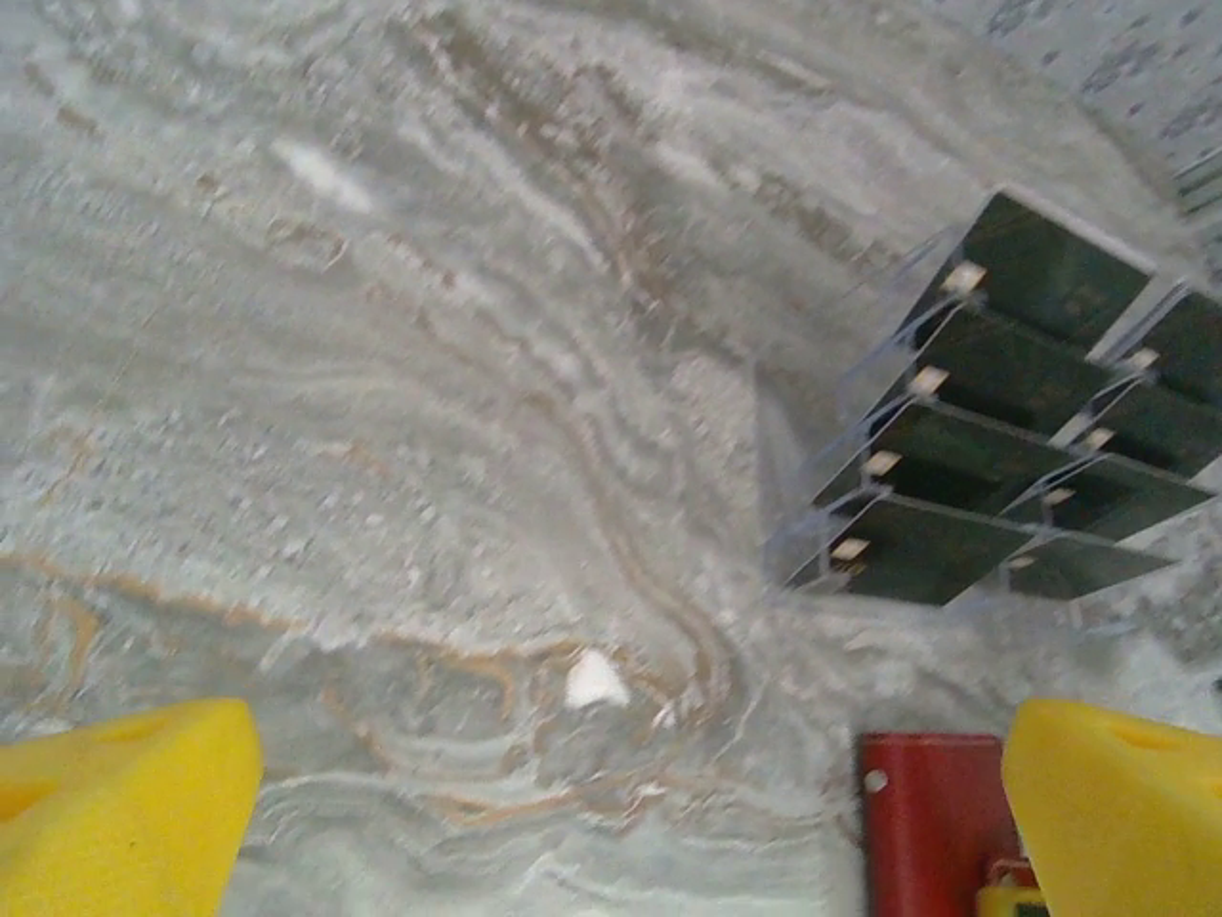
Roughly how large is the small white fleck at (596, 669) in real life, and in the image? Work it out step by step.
True span ≈ 1.7 cm
Endpoints: (596, 648), (596, 703)
Apparent span = 703 - 648 = 55 px
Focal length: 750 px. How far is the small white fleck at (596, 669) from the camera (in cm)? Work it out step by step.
Distance from the camera = focal length * true span / apparent span = 750 * 1.7 / 55 = 23.2 cm
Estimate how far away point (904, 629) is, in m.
0.305
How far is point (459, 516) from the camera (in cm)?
22.5
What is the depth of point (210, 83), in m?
0.226
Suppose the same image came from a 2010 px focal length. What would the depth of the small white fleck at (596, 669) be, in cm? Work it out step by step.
Distance from the camera = focal length * true span / apparent span = 2010 * 1.7 / 55 = 62.1 cm
